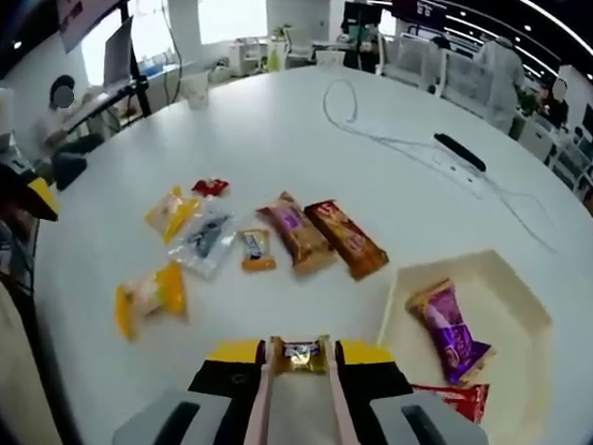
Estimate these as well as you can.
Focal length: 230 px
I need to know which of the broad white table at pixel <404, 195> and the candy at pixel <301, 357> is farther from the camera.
the broad white table
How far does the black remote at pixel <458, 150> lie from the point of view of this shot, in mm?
315 millimetres
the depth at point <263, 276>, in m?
0.178 metres
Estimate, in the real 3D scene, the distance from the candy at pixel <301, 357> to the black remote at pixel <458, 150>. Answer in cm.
40.5 centimetres
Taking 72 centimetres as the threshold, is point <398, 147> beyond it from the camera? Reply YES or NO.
NO
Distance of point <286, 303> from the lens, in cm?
16.1 centimetres
